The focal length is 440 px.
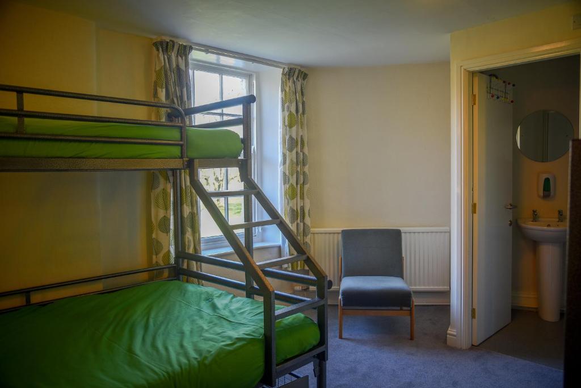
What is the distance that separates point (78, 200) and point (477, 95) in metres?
3.02

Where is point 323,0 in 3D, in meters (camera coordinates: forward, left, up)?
(2.67, -0.20, 1.19)

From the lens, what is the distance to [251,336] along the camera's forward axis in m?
2.09

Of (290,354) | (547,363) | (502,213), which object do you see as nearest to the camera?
(290,354)

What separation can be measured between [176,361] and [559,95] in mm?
4149

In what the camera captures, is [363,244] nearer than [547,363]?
No

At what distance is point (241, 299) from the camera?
8.87 ft

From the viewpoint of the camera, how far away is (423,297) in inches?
177

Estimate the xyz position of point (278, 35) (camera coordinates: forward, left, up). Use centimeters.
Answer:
(336, 9, 122)

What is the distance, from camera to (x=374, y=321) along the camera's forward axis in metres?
4.07

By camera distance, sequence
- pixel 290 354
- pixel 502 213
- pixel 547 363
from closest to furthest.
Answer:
1. pixel 290 354
2. pixel 547 363
3. pixel 502 213

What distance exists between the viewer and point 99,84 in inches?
124

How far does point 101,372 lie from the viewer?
1.76 m

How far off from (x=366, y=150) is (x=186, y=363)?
10.6 ft

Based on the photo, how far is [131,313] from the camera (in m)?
2.50

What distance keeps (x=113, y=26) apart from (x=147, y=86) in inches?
18.9

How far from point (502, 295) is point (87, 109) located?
3.65 meters

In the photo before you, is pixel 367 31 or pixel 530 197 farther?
pixel 530 197

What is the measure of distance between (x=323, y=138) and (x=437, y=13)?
1867 mm

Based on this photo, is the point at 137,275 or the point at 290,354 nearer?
the point at 290,354

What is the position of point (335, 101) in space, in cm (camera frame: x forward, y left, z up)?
(457, -47, 96)

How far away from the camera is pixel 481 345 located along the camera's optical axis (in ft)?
11.3

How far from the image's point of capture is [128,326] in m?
2.31
